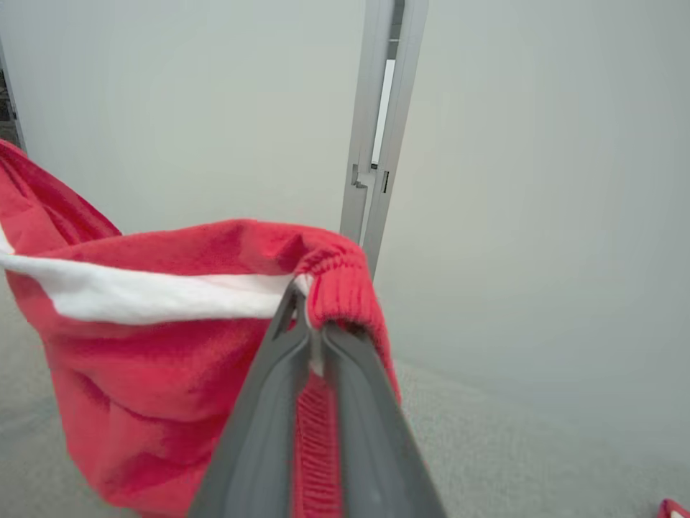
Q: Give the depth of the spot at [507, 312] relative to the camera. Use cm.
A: 58.2 centimetres
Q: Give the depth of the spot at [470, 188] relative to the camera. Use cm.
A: 53.3 centimetres
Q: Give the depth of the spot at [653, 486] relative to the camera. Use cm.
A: 31.7 centimetres
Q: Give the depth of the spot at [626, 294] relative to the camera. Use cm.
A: 51.9 centimetres
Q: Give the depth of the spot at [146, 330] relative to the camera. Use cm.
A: 13.5 centimetres
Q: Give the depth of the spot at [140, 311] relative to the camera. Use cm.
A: 12.6 centimetres
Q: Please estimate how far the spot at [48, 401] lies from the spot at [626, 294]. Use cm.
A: 67.9 centimetres
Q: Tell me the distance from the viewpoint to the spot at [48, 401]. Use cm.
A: 26.2 centimetres
